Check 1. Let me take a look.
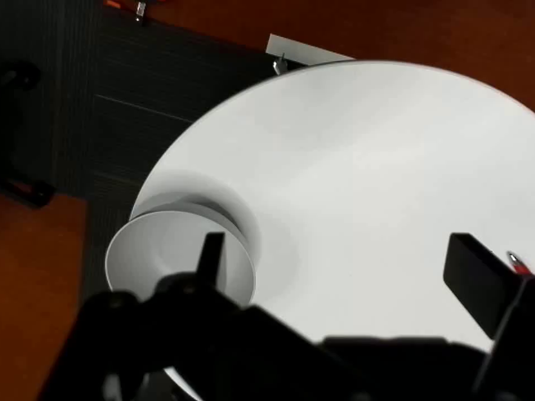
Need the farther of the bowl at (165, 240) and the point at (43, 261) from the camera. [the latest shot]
The point at (43, 261).

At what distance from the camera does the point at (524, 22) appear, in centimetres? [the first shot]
103.7 centimetres.

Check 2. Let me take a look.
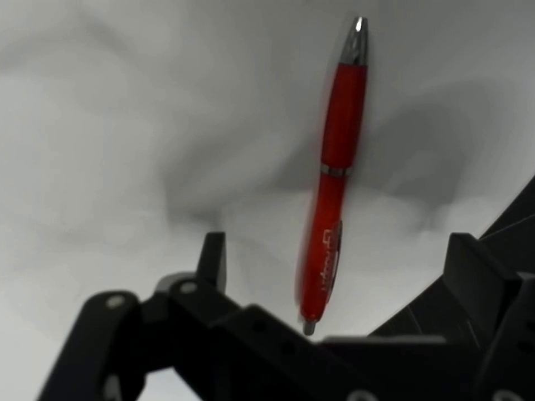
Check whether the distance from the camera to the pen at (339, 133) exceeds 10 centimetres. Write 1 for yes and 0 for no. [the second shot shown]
1

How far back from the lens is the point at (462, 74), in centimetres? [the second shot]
16.1 centimetres.

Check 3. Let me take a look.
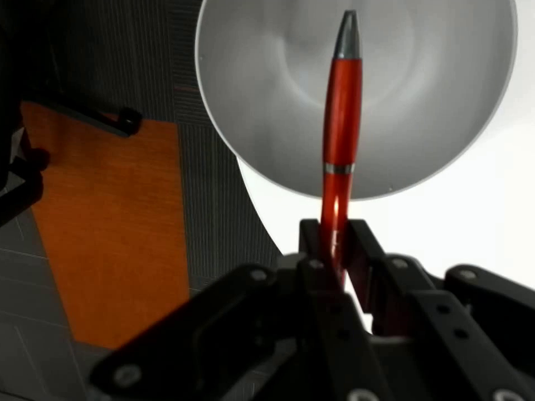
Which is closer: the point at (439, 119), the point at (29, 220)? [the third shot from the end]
The point at (439, 119).

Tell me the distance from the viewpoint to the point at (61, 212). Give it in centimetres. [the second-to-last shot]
17.0 centimetres.

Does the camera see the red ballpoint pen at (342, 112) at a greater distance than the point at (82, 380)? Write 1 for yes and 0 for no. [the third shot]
0

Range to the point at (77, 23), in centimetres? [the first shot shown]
107.8 centimetres.

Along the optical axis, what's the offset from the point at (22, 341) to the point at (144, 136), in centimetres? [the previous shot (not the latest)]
-3.7 centimetres.

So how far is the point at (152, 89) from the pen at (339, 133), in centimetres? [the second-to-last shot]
7.3 centimetres.

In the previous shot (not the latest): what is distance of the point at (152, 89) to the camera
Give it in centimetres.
15.2 centimetres.

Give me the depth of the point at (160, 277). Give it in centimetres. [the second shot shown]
18.8 centimetres.

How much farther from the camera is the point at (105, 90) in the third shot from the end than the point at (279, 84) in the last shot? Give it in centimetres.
85.5 centimetres.

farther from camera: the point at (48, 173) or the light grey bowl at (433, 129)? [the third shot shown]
The point at (48, 173).

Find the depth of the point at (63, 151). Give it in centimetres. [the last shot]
128.2 centimetres.

